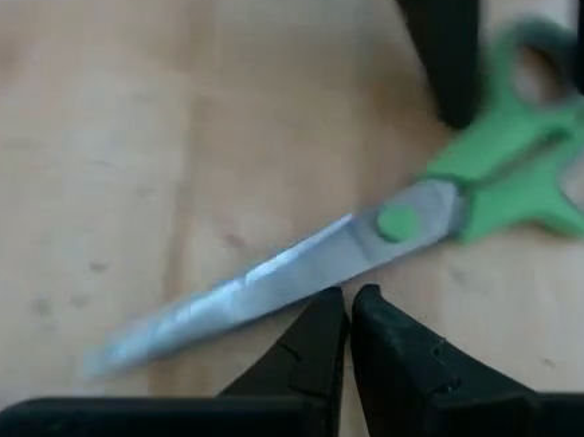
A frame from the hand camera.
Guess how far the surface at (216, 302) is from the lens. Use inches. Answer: 4
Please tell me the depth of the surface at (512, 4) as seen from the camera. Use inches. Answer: 6
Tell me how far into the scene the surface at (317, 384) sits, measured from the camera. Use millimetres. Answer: 60
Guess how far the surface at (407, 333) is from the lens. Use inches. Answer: 3
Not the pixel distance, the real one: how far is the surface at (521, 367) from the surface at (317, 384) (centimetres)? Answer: 7
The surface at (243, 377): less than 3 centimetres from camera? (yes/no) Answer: No.
